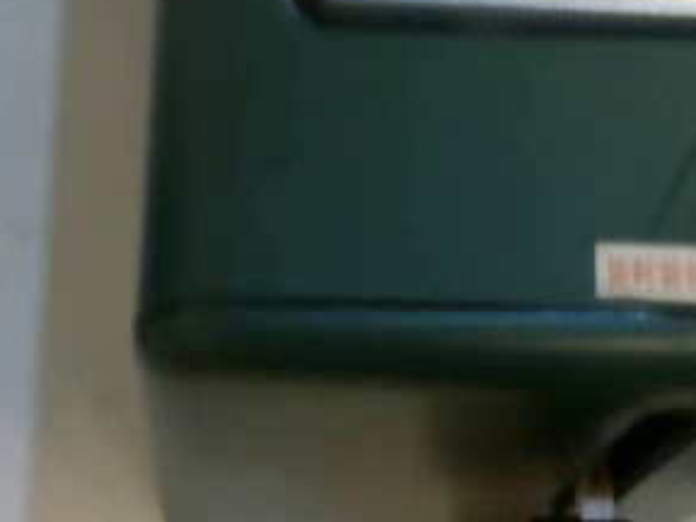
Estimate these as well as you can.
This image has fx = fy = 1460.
Length of the straight line joining the surface at (692, 267) and the surface at (416, 64)?

Approximately 3.8 cm.

Distance from the surface at (677, 441) to the surface at (85, 117)?

Approximately 19.2 cm.

camera to the surface at (479, 196) distance pls

Approximately 16.2 cm.

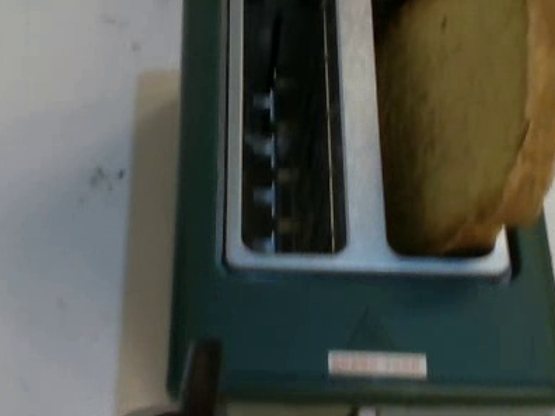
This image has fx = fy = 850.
Length of the straight line joining the surface at (103, 174) and the surface at (282, 164)?

Approximately 12.5 cm.

Distance from the surface at (432, 306) to the surface at (386, 282)?

Approximately 1.6 cm.

camera to the surface at (432, 306) distance pls

Approximately 27.2 cm.

